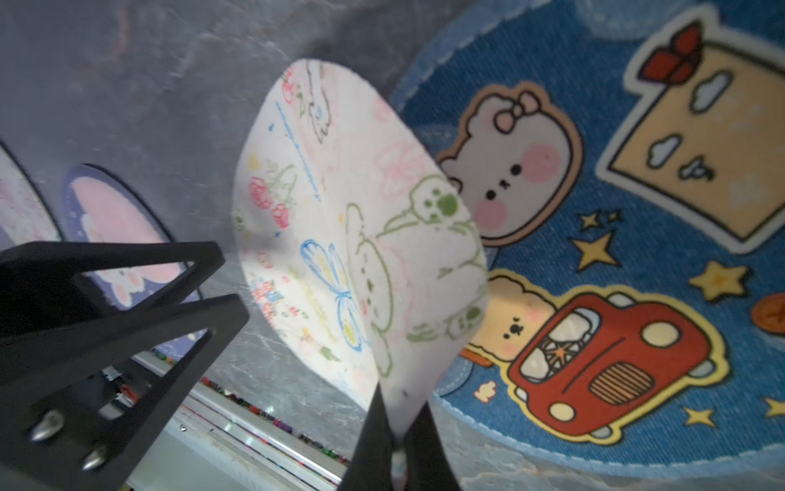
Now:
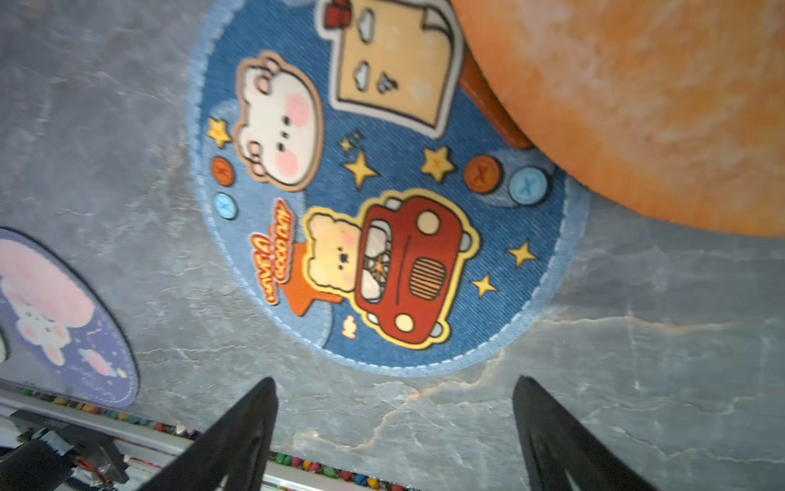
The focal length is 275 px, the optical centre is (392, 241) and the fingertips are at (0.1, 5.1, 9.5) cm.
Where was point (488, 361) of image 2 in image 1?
[649, 479]
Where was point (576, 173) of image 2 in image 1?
out of view
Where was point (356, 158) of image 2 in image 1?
[596, 238]
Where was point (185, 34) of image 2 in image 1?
[406, 27]
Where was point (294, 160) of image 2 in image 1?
[503, 214]
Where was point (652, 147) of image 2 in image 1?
out of view
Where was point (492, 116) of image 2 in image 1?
out of view
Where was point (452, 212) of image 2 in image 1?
[705, 336]
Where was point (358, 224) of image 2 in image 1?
[556, 304]
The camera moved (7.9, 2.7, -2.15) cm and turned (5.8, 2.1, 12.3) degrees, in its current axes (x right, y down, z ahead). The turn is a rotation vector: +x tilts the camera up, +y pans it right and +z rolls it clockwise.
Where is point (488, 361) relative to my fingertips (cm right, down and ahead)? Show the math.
In image 1: (649, 479)
Lens distortion: small
Without the rotation = (649, 479) rotated by (-5.8, -2.1, -12.3) degrees = (701, 457)
Parallax in x = 701 − 488 = 213 px
Pixels from centre = 701 − 392 = 309 px
Depth = (focal length × move right − pixels from centre × move ahead) / parallax = (275 × 7.9 − 309 × (-2.15)) / 213 = (2172.5 − (-664.35)) / 213 = 2836.85 / 213 = 13.3 cm
Right of the camera ≈ 4.7 cm
Down from the camera ≈ 5.4 cm
From the fingertips = (right, down, depth) − fingertips = (4.7, 5.4, 13.3) − (0.1, 5.1, 9.5) = (4.6, 0.3, 3.8) cm
Is that point where the fingertips would close? no
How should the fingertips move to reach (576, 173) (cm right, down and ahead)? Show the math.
In image 1: out of view, so can't triangulate
Depth by eye ≈ 9.1 cm
Right of the camera ≈ 6.1 cm
Down from the camera ≈ -2.1 cm
From the fingertips = (right, down, depth) − fingertips = (6.1, -2.1, 9.1) − (0.1, 5.1, 9.5) = (6.0, -7.2, -0.4) cm
Is that point where the fingertips would close? no
